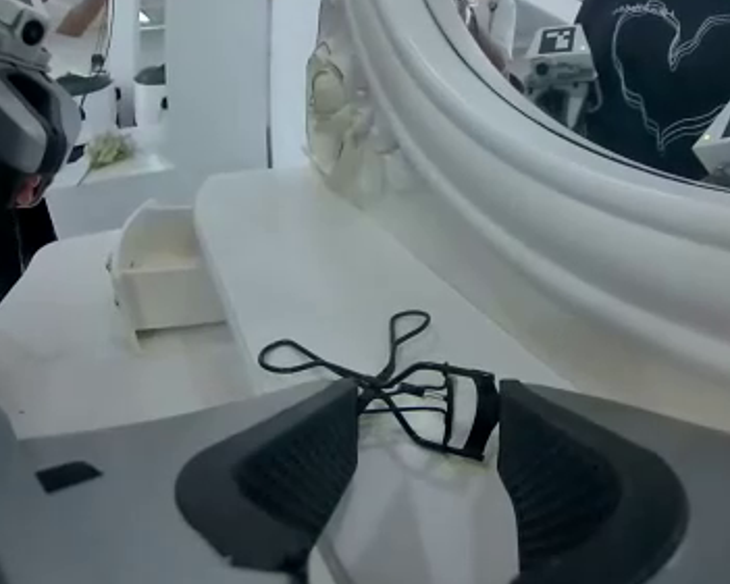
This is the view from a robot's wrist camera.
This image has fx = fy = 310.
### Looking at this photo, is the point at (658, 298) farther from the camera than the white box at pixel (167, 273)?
No.

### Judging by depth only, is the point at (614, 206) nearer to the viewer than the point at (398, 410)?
Yes.

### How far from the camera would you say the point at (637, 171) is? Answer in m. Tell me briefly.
About 0.076 m.

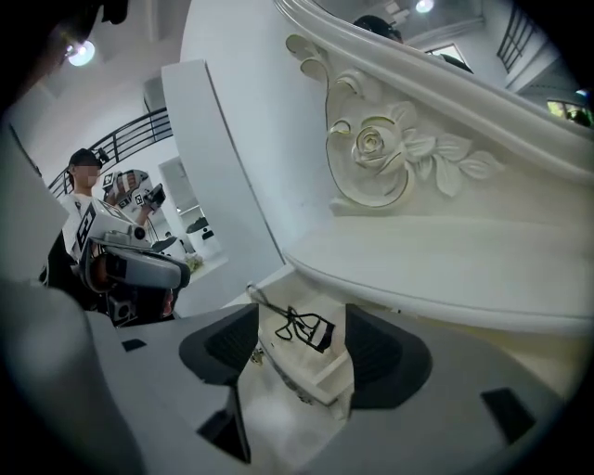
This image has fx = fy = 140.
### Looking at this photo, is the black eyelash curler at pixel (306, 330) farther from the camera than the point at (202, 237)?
No.

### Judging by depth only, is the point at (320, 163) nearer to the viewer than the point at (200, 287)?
Yes.

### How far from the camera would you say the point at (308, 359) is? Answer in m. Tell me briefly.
About 0.128 m.

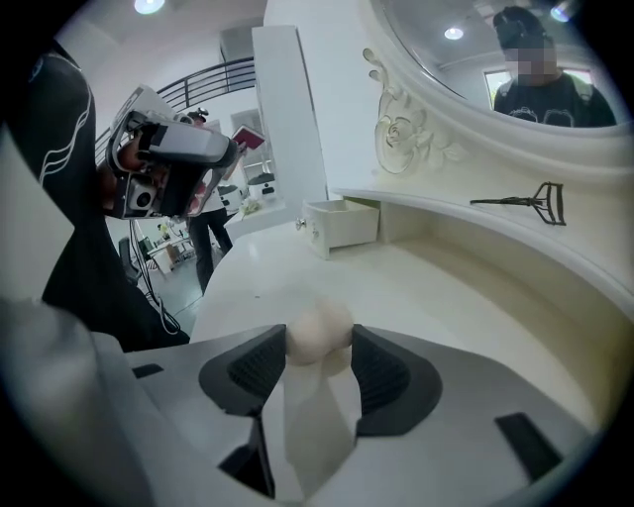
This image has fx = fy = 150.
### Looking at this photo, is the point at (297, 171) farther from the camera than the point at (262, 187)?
No.

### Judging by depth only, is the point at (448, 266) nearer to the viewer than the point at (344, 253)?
Yes.

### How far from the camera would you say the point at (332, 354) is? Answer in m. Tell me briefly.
About 0.117 m.

